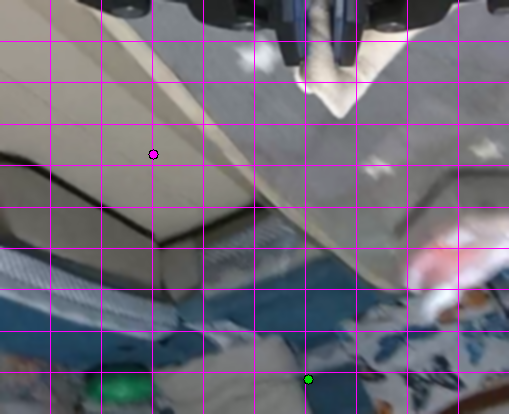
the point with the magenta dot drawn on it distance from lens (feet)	4.8
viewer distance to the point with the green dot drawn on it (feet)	7.1
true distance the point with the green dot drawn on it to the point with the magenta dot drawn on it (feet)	3.9
